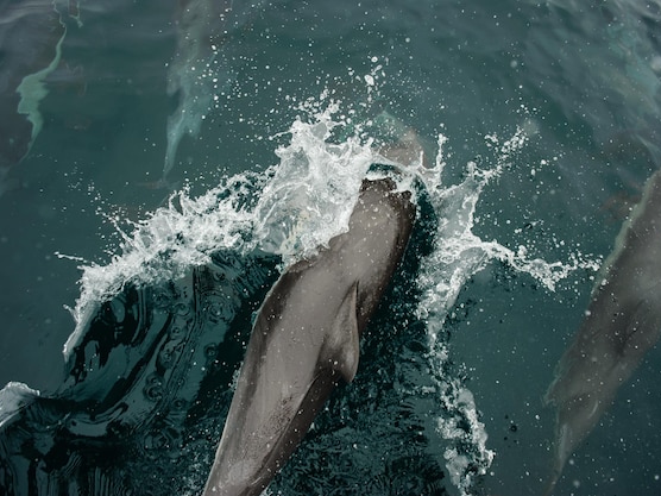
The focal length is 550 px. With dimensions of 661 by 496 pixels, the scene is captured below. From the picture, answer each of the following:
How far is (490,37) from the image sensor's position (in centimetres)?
901

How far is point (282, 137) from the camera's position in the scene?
740 centimetres

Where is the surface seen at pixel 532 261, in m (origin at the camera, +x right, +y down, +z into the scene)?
(2.60, 0.17, 7.15)

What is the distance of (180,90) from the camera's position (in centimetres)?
784

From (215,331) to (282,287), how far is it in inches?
37.4

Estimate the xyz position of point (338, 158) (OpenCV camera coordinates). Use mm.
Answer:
(100, -1159, 7162)

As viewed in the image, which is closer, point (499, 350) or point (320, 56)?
point (499, 350)

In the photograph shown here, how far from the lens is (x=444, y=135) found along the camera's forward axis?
26.1 ft

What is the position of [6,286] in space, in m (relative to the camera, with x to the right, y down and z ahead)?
(-3.71, 0.44, 6.27)

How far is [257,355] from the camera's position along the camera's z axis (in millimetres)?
5605

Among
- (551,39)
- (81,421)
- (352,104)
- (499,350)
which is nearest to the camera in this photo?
(81,421)

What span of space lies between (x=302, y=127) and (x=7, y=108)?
407 cm

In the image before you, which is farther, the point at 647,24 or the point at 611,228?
the point at 647,24

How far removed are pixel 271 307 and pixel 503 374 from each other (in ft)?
9.47

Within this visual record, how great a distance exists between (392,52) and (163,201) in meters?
4.27

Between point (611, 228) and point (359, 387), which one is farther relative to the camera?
point (611, 228)

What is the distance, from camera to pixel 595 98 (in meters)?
8.84

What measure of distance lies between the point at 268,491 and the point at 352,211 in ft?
10.2

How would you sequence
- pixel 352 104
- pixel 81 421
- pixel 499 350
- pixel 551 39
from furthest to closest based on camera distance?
pixel 551 39
pixel 352 104
pixel 499 350
pixel 81 421

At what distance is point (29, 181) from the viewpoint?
22.7 ft

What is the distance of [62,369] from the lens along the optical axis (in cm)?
584

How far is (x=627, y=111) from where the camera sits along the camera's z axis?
29.2 feet

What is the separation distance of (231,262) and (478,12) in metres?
6.14
